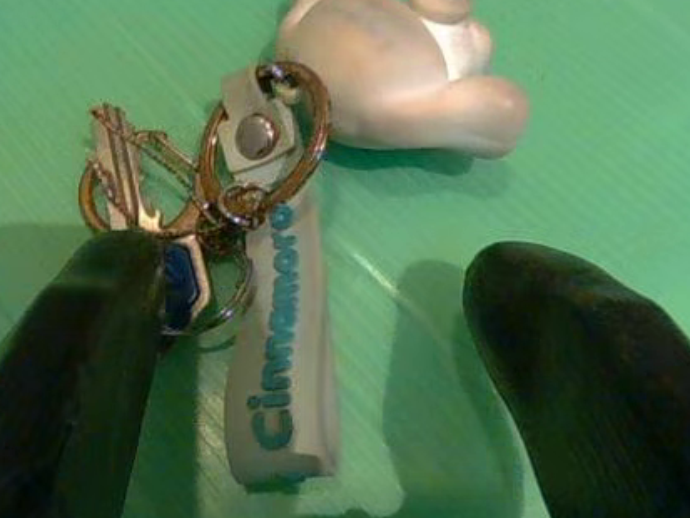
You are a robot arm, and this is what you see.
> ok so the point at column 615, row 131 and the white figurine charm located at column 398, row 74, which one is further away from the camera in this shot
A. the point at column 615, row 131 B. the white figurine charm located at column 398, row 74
A.
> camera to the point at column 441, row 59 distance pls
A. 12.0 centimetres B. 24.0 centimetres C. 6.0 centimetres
A.
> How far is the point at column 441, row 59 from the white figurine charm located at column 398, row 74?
0.9 centimetres.
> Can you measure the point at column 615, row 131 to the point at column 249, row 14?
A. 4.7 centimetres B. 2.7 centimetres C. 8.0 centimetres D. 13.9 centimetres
C.
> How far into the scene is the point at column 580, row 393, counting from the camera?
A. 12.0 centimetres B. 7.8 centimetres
B.
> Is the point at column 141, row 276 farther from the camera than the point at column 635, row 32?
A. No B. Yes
A.
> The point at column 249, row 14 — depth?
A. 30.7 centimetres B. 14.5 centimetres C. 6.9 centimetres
B.
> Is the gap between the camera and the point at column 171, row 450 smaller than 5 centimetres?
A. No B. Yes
A.
